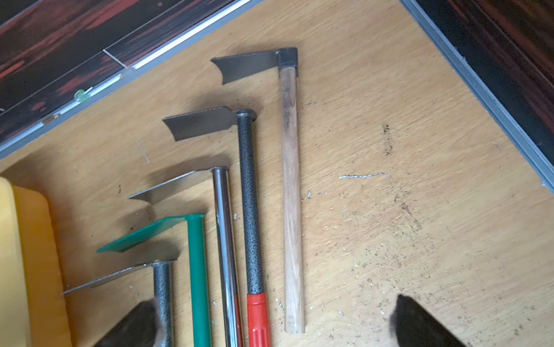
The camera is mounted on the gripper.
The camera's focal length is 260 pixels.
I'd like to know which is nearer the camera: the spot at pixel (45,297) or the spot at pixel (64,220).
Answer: the spot at pixel (45,297)
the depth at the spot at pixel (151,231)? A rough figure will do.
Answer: 37 cm
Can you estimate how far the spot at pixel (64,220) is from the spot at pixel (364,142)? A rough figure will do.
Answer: 51 cm
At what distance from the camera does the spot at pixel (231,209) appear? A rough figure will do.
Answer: 38 cm
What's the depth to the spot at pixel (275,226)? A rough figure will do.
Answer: 36 cm
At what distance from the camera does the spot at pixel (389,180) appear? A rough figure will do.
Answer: 34 cm
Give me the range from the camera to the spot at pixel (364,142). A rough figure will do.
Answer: 36 cm
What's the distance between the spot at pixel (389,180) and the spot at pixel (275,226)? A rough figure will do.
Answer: 16 cm
